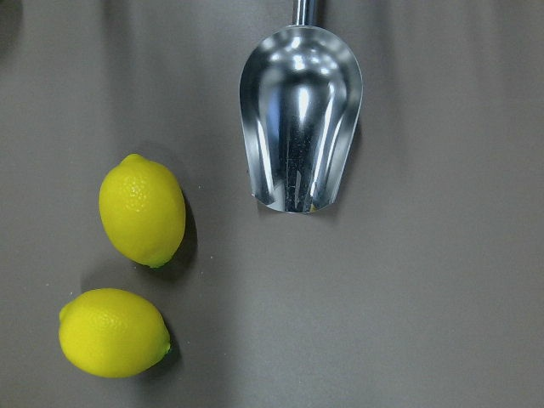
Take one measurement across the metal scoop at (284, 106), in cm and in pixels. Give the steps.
True span ≈ 9.6 cm
Edge pixels: (240, 106), (359, 106)
Span in pixels = 359 − 240 = 119 px
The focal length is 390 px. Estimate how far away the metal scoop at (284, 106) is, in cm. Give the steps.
Depth = focal length × true span ÷ span in pixels = 390 × 9.6 ÷ 119 = 31.5 cm
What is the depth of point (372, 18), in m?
0.35
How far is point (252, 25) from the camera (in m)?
0.35
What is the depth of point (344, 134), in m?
0.32
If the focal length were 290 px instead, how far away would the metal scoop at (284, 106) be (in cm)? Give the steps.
Depth = focal length × true span ÷ span in pixels = 290 × 9.6 ÷ 119 = 23.4 cm
